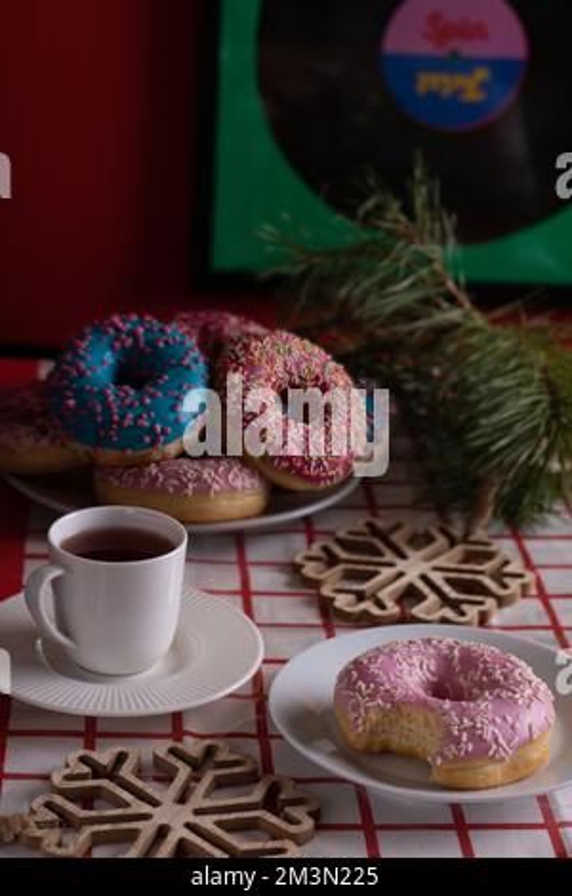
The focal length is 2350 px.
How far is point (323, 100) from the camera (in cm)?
149.1
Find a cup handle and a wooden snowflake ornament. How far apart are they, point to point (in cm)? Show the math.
Cup handle: at (40, 603), depth ≈ 103.3 cm
Wooden snowflake ornament: at (172, 807), depth ≈ 95.5 cm
Gap in the image plane ≈ 9.9 cm
Depth gap = 103.3 − 95.5 = 7.8 cm
Straight-line distance = √(gap in the image plane² + depth gap²) = √(9.9² + 7.8²) = 12.6 cm
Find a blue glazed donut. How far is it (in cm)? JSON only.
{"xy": [126, 387], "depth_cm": 119.2}
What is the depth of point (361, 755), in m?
0.98
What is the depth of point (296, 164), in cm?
150.6
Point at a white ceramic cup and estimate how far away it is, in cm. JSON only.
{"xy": [109, 593], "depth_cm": 101.8}
